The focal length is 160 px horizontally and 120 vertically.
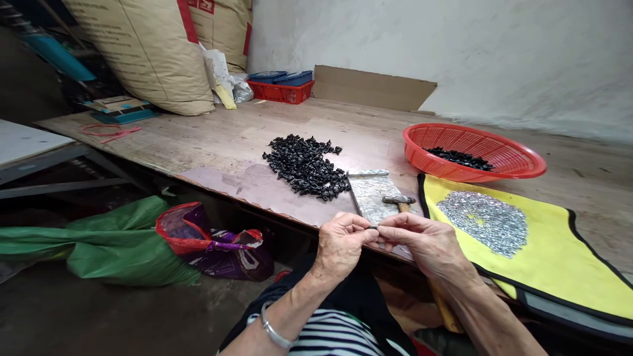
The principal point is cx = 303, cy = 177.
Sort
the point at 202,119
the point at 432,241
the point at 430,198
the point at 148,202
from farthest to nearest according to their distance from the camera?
1. the point at 148,202
2. the point at 202,119
3. the point at 430,198
4. the point at 432,241

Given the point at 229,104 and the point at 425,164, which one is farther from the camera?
the point at 229,104

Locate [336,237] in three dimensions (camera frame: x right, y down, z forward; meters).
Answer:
(0.043, 0.106, 0.206)

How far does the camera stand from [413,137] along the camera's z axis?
1.662 ft

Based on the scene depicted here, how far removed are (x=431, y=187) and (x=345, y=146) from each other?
0.935ft

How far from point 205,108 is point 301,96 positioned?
47.7 centimetres

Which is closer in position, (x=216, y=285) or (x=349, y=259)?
(x=349, y=259)

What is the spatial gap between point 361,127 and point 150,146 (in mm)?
778

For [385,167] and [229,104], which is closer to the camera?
[385,167]

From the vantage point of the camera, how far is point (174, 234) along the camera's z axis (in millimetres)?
507

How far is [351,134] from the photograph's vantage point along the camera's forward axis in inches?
24.01

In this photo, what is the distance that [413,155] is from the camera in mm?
419

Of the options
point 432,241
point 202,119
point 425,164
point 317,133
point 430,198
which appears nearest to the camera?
point 432,241

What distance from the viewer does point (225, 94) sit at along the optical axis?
2.512 feet

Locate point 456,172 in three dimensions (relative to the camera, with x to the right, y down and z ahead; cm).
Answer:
(34.7, -1.3, 35.8)

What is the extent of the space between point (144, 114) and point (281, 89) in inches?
24.55

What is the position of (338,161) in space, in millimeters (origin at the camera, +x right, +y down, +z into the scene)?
(102, -63, 469)

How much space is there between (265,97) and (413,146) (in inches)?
33.24

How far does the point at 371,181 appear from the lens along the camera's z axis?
393mm

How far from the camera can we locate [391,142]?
1.914 ft

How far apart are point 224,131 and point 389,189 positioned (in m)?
0.615

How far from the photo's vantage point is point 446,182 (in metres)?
0.403

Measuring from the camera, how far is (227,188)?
0.375 metres
